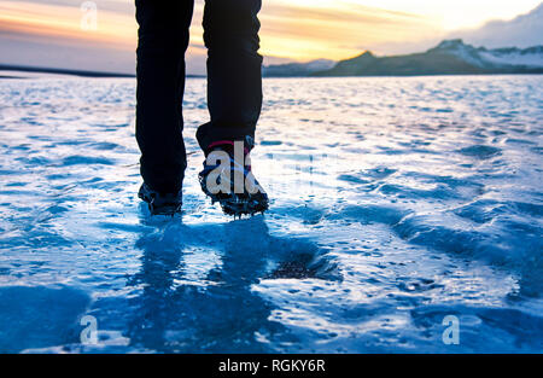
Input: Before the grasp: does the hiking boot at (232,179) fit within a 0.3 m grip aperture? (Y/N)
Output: Y
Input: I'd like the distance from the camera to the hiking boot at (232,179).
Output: 1.79 m
